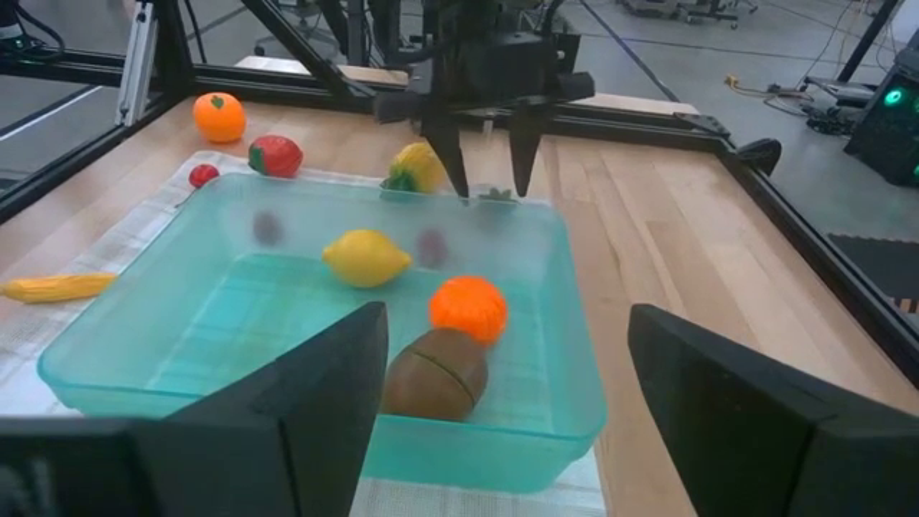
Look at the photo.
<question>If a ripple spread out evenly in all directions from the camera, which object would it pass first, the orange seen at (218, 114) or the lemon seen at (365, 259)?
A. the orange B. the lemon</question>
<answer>B.</answer>
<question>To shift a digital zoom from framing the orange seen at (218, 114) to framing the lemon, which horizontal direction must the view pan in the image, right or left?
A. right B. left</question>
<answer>A.</answer>
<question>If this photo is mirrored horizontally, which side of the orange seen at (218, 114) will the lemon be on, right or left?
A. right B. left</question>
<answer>B.</answer>
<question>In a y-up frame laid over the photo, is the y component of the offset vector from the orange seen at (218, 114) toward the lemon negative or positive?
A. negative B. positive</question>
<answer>A.</answer>
